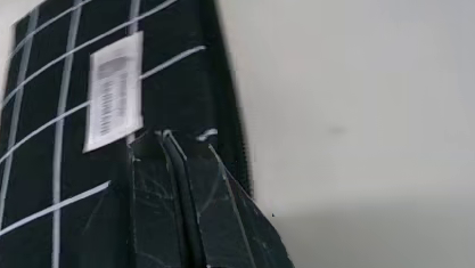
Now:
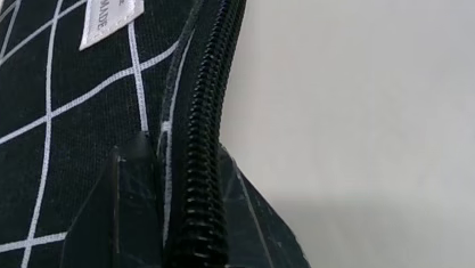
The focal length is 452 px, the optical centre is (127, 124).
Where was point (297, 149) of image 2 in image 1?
hidden
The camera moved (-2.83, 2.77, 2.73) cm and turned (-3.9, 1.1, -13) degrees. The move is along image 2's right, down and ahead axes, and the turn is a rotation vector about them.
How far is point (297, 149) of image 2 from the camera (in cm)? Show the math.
In image 1: hidden, so can't triangulate
Depth by eye ≈ 10.8 cm
